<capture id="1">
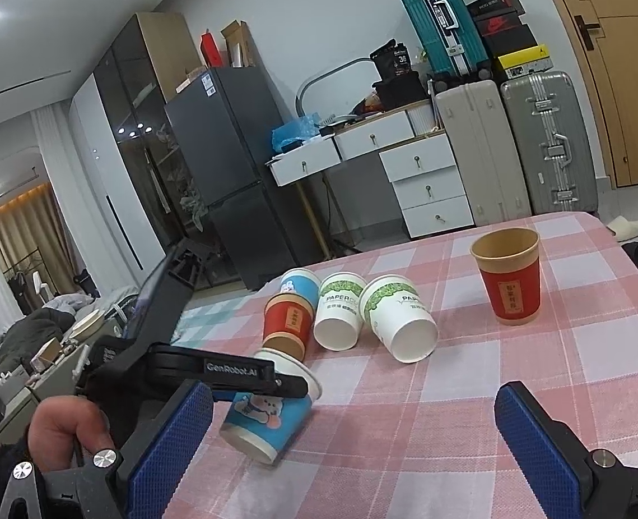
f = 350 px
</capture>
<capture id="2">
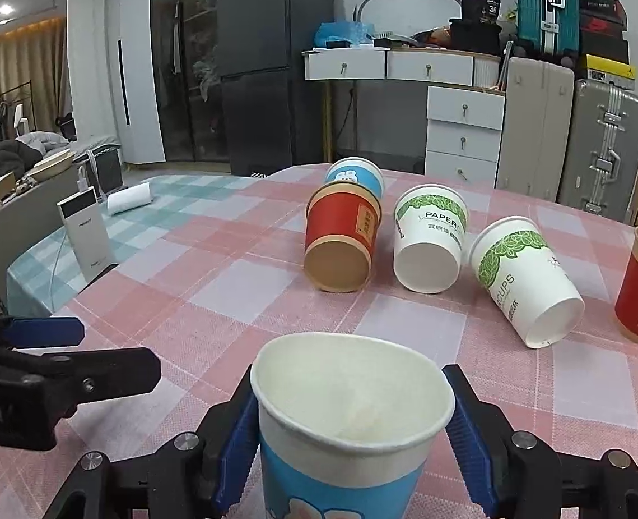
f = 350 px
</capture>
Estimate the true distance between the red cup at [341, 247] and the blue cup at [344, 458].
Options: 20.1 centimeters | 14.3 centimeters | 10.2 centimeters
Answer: 20.1 centimeters
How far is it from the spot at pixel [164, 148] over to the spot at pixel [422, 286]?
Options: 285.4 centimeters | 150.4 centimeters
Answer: 285.4 centimeters
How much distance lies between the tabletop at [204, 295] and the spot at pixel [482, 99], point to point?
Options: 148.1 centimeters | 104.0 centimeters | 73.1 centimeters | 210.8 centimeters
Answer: 148.1 centimeters
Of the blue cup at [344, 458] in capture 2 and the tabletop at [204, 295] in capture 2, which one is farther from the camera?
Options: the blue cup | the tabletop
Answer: the tabletop
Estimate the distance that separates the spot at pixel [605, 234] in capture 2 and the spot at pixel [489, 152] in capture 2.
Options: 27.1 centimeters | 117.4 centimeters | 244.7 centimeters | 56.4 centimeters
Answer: 117.4 centimeters
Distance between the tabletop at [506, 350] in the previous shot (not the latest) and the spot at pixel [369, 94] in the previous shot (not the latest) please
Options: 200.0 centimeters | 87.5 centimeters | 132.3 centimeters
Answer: 200.0 centimeters
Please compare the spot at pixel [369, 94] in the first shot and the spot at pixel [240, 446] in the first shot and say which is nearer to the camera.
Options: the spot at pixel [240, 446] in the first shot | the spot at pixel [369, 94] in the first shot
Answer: the spot at pixel [240, 446] in the first shot
